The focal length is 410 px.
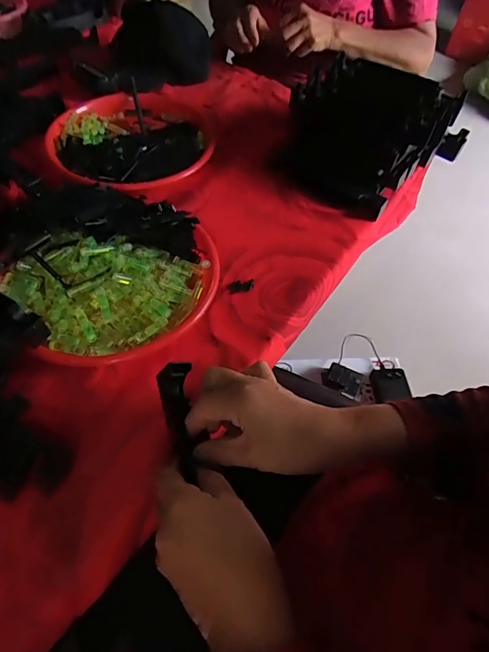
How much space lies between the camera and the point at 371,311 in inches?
65.66

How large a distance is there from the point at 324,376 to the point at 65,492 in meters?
0.65

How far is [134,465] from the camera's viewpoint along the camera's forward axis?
0.41 m

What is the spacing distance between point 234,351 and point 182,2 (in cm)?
247.5

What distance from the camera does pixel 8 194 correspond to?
57.9 cm

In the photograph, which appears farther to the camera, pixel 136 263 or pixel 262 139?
pixel 262 139

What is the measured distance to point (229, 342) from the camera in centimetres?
46.8

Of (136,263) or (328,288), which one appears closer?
(136,263)

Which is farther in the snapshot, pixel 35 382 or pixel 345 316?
pixel 345 316

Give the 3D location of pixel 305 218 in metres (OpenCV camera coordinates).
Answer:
(0.086, -0.154, 0.591)

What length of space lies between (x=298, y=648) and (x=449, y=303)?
1679 mm

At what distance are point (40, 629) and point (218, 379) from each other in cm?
23.9

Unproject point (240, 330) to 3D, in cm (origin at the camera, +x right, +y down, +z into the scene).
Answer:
(-0.5, 0.6, 47.8)

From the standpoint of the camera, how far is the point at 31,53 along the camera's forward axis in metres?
0.79

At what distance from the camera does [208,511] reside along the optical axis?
28.8 centimetres

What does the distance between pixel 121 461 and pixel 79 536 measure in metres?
0.07

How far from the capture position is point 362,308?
1.66 m

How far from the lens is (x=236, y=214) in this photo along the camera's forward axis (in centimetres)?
58.3

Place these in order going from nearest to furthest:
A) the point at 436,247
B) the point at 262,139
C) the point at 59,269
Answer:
the point at 59,269 < the point at 262,139 < the point at 436,247

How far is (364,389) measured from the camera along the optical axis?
2.940ft

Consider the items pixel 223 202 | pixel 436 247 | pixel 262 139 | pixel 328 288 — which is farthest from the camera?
pixel 436 247

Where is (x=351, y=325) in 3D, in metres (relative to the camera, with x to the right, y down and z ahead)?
(0.444, -0.001, 1.707)

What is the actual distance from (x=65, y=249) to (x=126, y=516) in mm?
302
